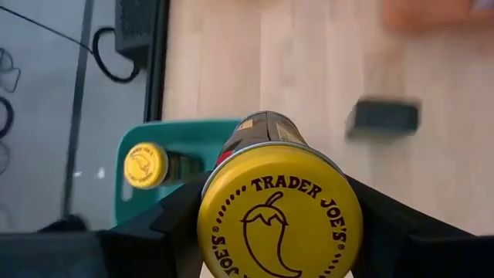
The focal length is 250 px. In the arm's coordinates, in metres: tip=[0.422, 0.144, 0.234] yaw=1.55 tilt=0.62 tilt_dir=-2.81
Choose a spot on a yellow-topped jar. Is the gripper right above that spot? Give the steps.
Yellow-topped jar: pixel (279, 220)
Where the gripper would land: (272, 184)
Gap right in the picture ≈ 0.007 m
Gap up in the picture ≈ -0.012 m
Picture right, in the arm's axes = (cos(yaw), sin(yaw)) = (cos(1.55), sin(1.55)) = (0.021, 1.000)
Picture up, in the arm's axes = (-sin(yaw), cos(yaw)) = (-1.000, 0.021)
Move = gap right × picture right + gap up × picture up = 0.007 × (0.021, 1.000) + (-0.012) × (-1.000, 0.021) = (0.012, 0.007) m
Target = tip + move = (0.422, 0.144) + (0.012, 0.007) = (0.434, 0.151) m
Length of the move = √(0.012² + 0.007²) = 0.014 m
Lined up (within 0.02 m)? 0.014 < 0.02, so yes
